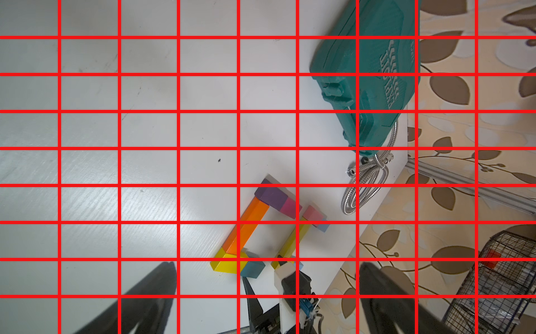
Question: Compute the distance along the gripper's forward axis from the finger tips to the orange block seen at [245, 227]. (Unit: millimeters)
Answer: 152

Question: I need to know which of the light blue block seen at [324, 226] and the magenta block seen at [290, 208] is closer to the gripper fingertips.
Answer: magenta block

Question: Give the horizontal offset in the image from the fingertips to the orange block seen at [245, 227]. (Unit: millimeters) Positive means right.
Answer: -32

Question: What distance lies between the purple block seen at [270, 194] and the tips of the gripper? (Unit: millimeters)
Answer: 195

